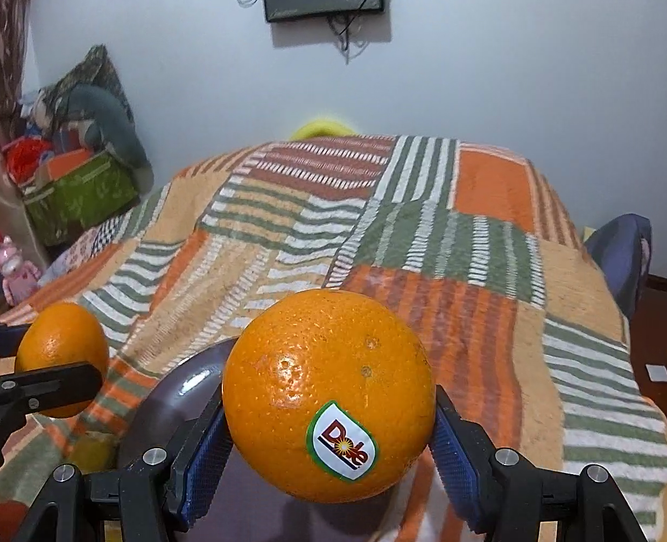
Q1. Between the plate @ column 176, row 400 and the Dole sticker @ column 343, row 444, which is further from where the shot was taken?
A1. The plate

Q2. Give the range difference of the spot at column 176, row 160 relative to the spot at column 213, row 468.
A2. Roughly 126.7 centimeters

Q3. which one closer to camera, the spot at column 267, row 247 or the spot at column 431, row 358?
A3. The spot at column 431, row 358

